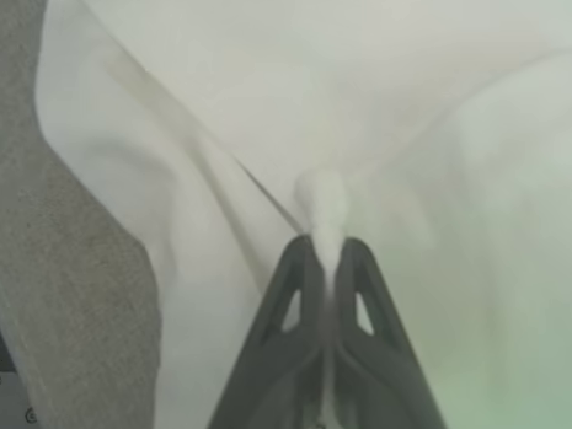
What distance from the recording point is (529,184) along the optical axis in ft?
0.379

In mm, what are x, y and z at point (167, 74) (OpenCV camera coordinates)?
(-25, -31, 133)

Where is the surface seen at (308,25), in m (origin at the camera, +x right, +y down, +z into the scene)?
(0.005, -0.040, 0.127)

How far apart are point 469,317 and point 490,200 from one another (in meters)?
0.023

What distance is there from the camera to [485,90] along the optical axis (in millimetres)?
117

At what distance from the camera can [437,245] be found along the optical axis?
0.119 metres

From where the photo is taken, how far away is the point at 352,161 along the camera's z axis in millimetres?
124

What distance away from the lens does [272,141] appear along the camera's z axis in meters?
0.128

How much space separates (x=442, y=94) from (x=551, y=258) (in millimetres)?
39

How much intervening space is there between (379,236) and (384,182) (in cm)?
1.1

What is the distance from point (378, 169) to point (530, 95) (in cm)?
3.2

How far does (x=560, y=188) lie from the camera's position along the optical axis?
115mm

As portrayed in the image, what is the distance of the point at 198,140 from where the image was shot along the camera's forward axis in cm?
13.0

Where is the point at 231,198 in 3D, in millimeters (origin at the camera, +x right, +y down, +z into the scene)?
(-11, -3, 126)

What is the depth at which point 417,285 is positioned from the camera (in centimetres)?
12.0

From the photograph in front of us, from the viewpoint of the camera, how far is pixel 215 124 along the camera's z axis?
13.0 centimetres
